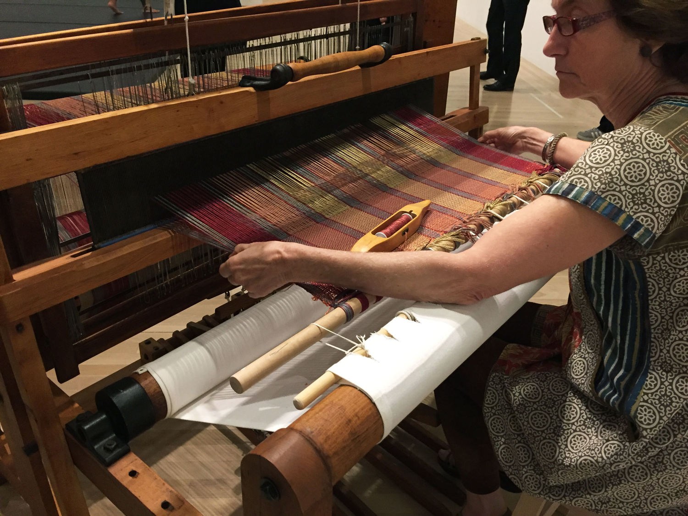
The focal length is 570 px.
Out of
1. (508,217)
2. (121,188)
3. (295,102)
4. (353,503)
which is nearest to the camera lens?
(508,217)

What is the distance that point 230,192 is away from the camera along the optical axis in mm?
1239

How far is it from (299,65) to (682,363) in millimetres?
931

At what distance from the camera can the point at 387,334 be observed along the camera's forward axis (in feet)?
2.85

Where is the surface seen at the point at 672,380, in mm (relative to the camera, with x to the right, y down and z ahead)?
(534, 198, 925)

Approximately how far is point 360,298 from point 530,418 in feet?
1.32

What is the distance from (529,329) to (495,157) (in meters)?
0.56

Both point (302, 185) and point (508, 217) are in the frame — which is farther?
point (302, 185)

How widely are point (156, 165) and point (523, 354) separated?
822mm

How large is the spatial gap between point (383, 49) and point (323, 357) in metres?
0.83

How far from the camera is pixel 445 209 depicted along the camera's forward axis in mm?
1345

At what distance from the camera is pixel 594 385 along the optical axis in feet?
3.30

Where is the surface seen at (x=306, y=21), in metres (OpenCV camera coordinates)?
(-0.09, -0.58, 1.41)

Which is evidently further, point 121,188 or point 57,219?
point 57,219

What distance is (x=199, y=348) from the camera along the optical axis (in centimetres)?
98

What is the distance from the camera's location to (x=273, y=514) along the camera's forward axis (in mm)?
681

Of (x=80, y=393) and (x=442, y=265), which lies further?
(x=80, y=393)

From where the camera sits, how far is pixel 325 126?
59.3 inches

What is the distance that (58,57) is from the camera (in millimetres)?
992

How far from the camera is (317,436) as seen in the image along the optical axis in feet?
2.22

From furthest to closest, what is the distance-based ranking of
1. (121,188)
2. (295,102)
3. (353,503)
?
(353,503), (295,102), (121,188)

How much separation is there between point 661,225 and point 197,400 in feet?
2.57

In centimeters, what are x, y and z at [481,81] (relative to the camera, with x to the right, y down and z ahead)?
(127, -163, 527)
